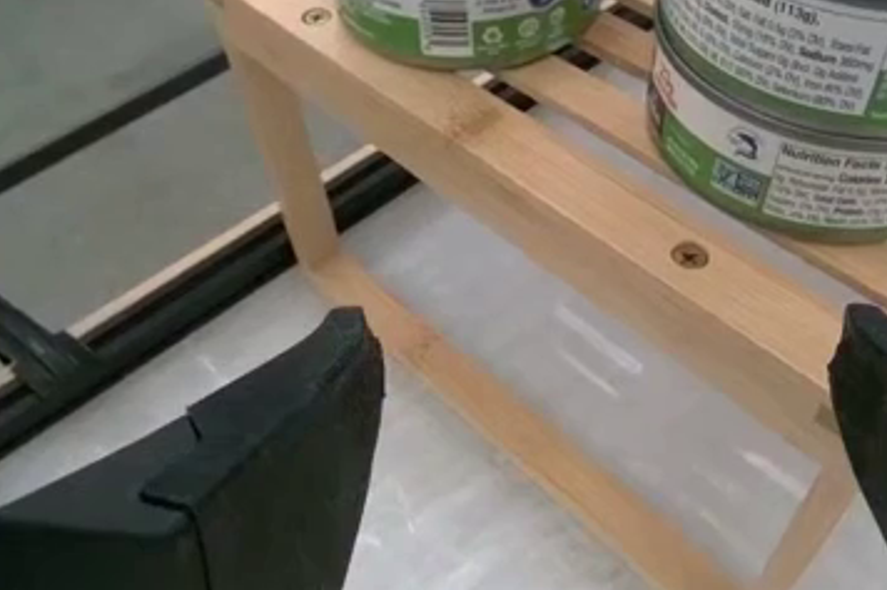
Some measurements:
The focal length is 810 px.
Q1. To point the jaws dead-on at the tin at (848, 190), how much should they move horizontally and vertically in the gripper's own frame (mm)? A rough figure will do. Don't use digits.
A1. Fifty-seven millimetres right; one millimetre up.

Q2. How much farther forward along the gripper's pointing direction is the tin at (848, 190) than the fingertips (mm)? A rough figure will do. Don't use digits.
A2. Sixty-six millimetres.

